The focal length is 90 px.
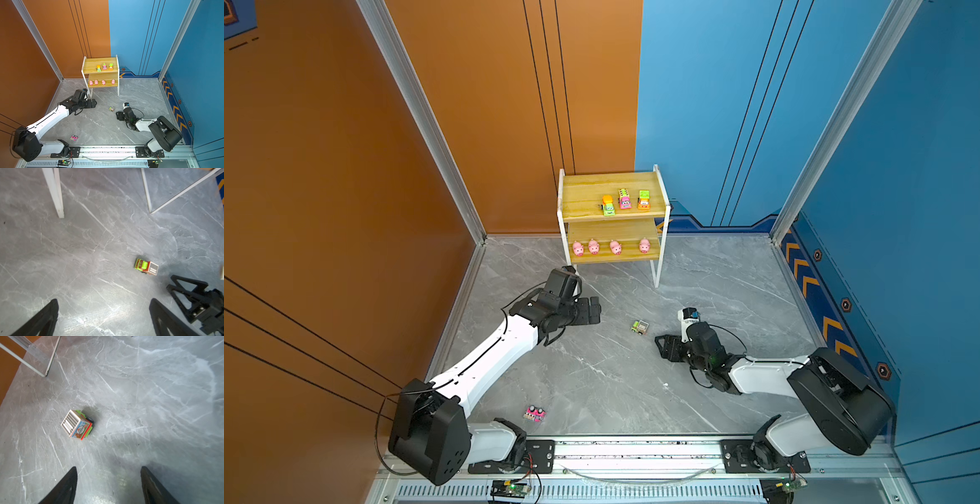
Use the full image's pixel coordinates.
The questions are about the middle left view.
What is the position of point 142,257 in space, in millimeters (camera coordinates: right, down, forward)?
(90, 14, 295)

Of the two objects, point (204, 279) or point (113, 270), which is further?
point (204, 279)

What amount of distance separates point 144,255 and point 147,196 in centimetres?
19.7

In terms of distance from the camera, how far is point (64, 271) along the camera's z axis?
0.211 metres

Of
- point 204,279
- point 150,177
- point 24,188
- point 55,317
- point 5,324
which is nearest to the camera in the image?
point 55,317

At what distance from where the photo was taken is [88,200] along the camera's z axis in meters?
0.254

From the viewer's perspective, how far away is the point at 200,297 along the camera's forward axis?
0.221m

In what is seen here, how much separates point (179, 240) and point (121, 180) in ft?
0.926

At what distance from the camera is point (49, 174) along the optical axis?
0.117 metres

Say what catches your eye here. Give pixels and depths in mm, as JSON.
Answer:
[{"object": "truck", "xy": [146, 267], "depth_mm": 259}]

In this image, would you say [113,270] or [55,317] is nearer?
[55,317]

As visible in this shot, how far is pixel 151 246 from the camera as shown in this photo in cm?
31.3

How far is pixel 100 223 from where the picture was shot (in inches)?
10.15

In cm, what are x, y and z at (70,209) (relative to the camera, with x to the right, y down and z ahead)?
(-10.8, -10.2, 23.3)

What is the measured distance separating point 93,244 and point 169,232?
27.9cm

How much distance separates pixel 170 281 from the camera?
1.060ft

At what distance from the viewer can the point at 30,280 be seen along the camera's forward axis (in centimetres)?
18.5

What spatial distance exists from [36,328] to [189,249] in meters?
0.467
